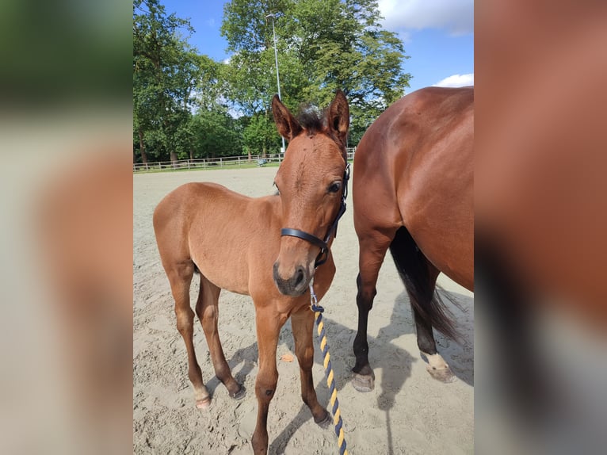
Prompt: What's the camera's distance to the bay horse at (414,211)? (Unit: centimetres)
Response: Looking through the camera, the bay horse at (414,211) is about 185.0 centimetres away.

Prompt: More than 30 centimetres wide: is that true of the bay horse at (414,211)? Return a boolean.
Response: True

